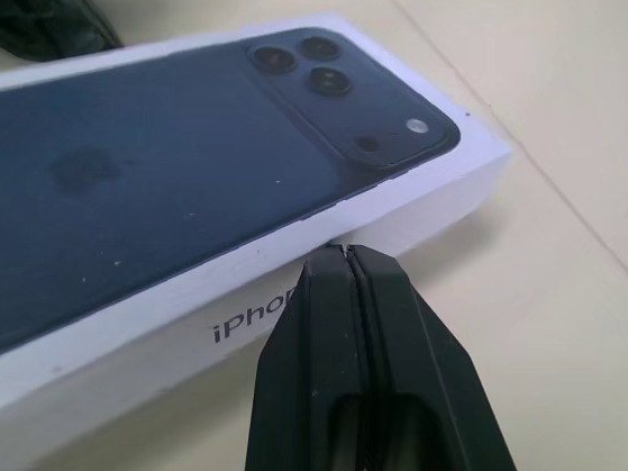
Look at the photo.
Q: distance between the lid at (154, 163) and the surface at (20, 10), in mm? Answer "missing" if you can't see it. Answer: 93 millimetres.
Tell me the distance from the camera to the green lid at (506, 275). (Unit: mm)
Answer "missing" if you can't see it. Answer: missing
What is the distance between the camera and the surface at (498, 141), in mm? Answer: 132 millimetres.
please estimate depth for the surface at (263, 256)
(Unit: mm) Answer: 92 millimetres.
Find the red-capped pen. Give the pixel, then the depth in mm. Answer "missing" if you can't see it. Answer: missing
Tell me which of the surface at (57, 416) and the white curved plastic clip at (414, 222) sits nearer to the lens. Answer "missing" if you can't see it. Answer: missing
